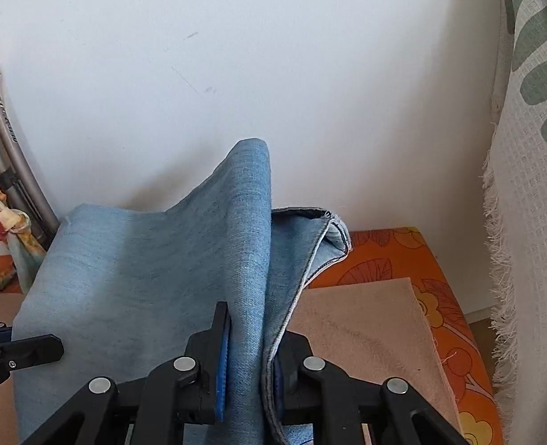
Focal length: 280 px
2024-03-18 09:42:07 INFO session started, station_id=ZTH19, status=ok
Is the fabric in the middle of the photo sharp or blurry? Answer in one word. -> Sharp
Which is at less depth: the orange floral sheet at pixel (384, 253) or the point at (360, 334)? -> The point at (360, 334)
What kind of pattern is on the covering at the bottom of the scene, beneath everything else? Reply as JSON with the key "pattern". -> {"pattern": "floral"}
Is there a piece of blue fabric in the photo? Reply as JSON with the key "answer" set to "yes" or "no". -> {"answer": "yes"}
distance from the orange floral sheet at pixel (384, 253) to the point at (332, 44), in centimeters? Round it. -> 23cm
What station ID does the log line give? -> The station ID is ZTH19.
